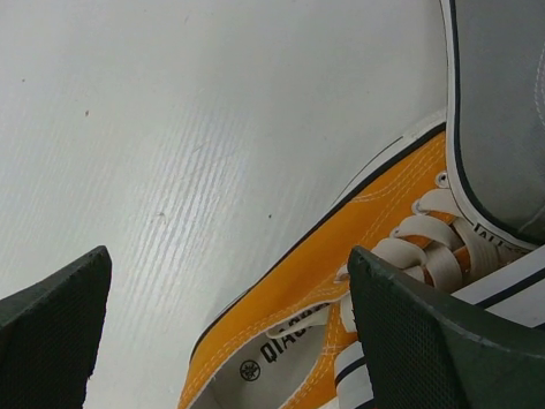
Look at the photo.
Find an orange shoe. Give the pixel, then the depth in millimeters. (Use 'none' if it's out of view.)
column 327, row 297, 188 millimetres
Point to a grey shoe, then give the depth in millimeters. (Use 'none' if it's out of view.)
column 512, row 55, 172 millimetres
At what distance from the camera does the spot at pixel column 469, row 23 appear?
193 millimetres
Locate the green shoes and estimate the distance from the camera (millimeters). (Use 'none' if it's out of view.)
none
